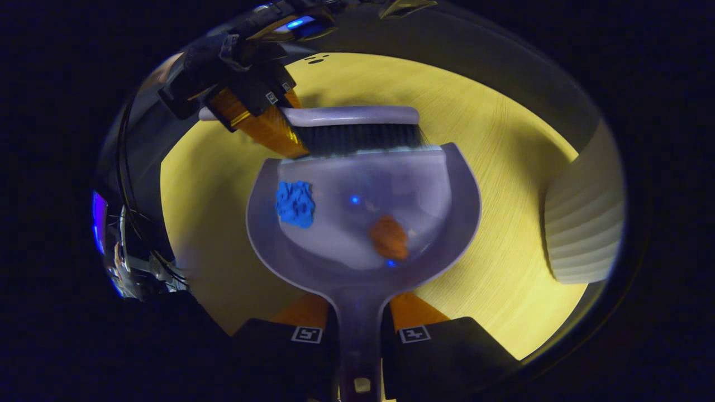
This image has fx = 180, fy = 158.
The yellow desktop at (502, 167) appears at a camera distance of 18 cm.
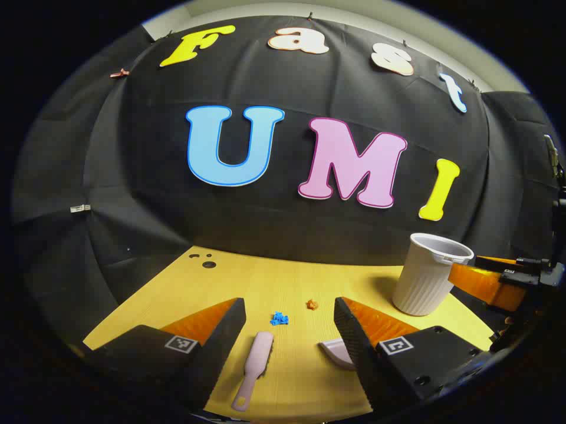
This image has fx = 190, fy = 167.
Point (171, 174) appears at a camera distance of 56 cm.
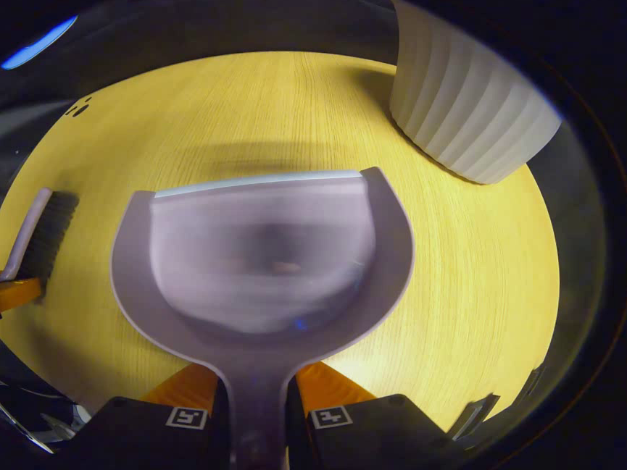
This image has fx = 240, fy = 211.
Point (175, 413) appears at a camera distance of 5 cm.
